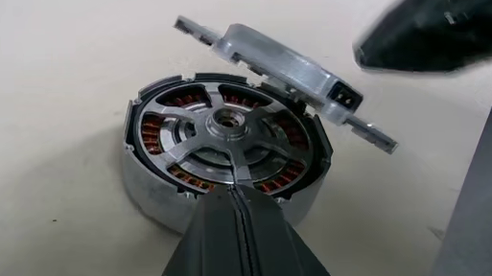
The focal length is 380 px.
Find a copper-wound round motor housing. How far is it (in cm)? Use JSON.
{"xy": [208, 130], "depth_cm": 15.9}
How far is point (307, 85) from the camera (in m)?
0.13
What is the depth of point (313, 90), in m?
0.13
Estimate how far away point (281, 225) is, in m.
0.07
